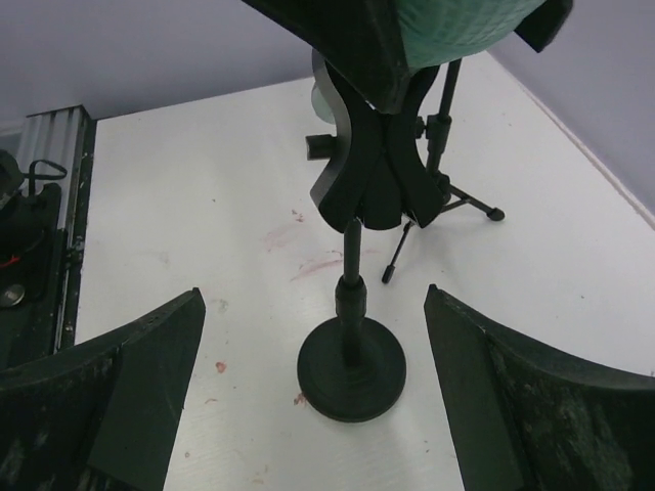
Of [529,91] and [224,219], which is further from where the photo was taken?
[529,91]

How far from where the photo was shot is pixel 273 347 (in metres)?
0.433

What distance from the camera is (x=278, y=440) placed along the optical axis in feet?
1.244

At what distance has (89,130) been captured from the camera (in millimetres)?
679

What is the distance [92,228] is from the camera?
0.542 metres

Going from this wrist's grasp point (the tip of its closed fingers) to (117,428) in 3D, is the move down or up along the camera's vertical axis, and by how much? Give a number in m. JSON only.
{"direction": "down", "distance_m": 0.021}

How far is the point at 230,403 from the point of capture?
40.1 cm

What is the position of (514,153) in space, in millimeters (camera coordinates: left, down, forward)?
(-269, -137, 585)

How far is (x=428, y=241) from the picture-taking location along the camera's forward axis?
501 mm

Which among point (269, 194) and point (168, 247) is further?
point (269, 194)

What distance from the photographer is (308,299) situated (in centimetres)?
46.4

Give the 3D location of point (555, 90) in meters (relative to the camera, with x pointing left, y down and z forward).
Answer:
(-0.353, -0.247, 0.625)

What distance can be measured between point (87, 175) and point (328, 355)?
0.470 m

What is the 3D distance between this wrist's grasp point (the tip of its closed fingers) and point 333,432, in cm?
28.0

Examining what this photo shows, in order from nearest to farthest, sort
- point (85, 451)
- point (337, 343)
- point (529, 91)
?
point (85, 451)
point (337, 343)
point (529, 91)

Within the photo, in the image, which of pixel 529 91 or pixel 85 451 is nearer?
pixel 85 451

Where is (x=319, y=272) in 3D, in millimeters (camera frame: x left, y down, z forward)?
(13, 30, 484)

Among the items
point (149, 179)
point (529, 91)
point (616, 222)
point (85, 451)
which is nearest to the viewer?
point (85, 451)

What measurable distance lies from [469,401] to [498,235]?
43.8 cm

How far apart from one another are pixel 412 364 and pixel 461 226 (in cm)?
19.5

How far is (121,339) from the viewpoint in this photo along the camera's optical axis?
9.9cm

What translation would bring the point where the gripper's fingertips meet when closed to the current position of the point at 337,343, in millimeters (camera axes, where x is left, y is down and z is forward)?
(-13, 80, 270)

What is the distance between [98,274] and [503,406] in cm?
52.6

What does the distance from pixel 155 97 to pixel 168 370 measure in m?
0.730

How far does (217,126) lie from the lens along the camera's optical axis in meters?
0.654

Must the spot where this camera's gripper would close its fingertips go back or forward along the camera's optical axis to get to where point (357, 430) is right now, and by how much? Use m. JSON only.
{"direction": "forward", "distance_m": 0.232}

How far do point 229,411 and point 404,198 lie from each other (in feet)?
1.061
